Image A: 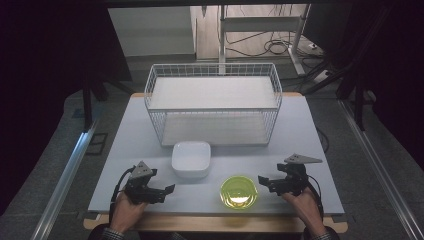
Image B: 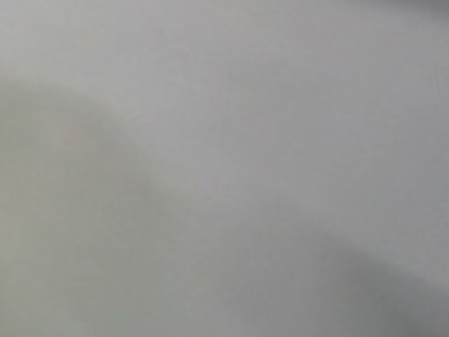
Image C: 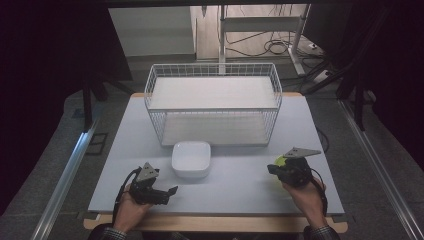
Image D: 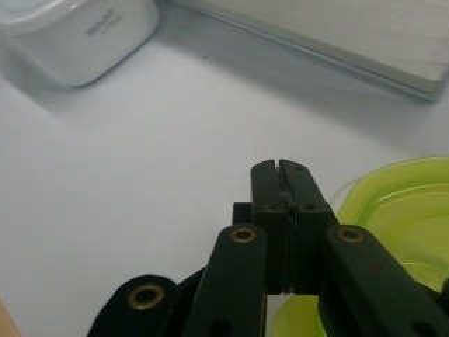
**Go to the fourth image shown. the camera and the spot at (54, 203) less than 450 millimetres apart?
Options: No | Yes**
Yes

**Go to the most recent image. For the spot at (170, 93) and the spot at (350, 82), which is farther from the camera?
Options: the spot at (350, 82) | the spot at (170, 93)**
the spot at (170, 93)

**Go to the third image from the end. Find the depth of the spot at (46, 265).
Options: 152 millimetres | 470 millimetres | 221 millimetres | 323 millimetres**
152 millimetres

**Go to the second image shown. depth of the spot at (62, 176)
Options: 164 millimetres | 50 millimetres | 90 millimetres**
164 millimetres

